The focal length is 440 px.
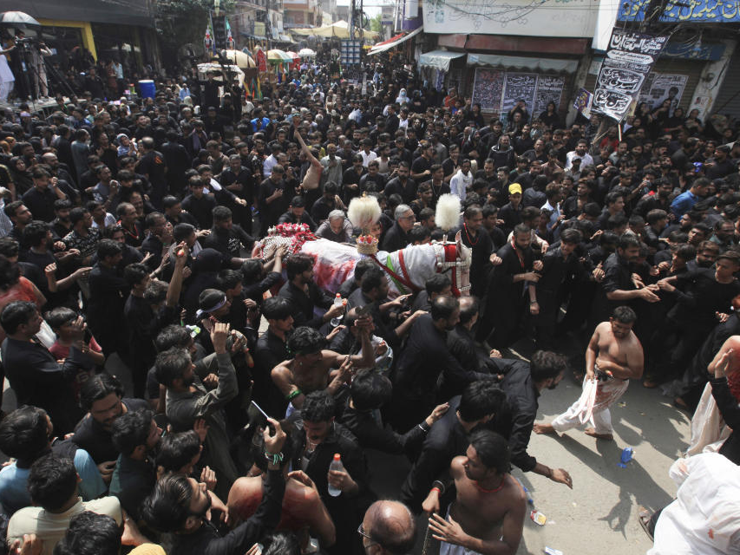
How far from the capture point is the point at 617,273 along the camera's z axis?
15.4 feet

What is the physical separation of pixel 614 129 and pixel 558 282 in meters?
7.30

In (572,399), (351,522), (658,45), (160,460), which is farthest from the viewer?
(658,45)

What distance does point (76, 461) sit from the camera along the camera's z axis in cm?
246

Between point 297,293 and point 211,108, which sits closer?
point 297,293

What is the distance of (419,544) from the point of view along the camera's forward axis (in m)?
3.39

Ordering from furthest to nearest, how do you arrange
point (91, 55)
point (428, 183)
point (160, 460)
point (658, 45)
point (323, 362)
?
1. point (91, 55)
2. point (658, 45)
3. point (428, 183)
4. point (323, 362)
5. point (160, 460)

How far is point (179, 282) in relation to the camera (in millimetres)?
4006

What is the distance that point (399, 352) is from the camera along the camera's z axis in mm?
4034

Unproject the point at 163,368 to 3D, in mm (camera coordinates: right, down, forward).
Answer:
(-1261, 554, 2721)

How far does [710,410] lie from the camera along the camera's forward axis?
12.4 ft

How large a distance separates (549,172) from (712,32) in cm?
842

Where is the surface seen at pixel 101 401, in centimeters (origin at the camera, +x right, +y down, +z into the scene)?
(-158, 73, 262)

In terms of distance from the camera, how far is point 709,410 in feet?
12.5

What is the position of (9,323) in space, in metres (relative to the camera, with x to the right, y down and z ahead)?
(-2.38, 0.31, 2.96)

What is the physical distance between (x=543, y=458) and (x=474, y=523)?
74.8 inches

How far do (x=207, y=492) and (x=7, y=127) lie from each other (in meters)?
9.82

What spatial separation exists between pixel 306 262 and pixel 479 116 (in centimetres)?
1120

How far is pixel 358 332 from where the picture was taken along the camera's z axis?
132 inches

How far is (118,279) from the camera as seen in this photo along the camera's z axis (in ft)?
13.7

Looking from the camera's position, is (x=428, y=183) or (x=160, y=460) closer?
(x=160, y=460)

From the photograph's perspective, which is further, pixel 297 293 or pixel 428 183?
pixel 428 183

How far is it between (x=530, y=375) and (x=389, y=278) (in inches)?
65.6
